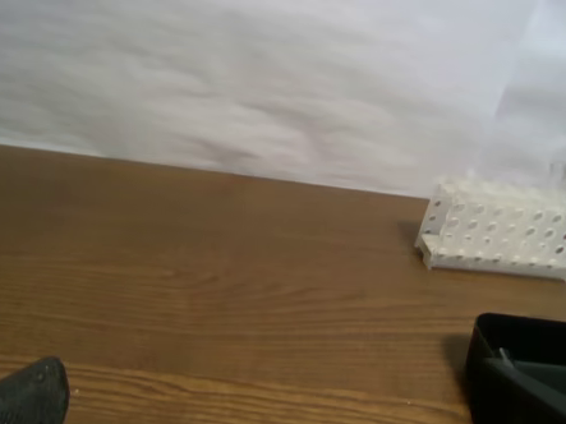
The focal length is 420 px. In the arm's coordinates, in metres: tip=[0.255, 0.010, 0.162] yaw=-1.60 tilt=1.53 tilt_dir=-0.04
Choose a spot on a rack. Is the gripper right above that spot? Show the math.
Rack: pixel (510, 229)
Spot straight below the gripper: below the picture
Offset right in the picture ≈ 0.262 m
Offset up in the picture ≈ 0.345 m
Picture right, in the arm's axes = (cos(yaw), sin(yaw)) = (cos(-1.60), sin(-1.60)) = (-0.029, -1.000)
Picture up, in the arm's axes = (-sin(yaw), cos(yaw)) = (1.000, -0.029)
Move = offset right × picture right + offset up × picture up = 0.262 × (-0.029, -1.000) + 0.345 × (1.000, -0.029) = (0.337, -0.272) m
New position = tip + move = (0.255, 0.010) + (0.337, -0.272) = (0.592, -0.262) m
Distance to move = √(0.337² + (-0.272)²) = 0.433 m
Lined up (within 0.02 m)? 0.433 ≥ 0.02, so no
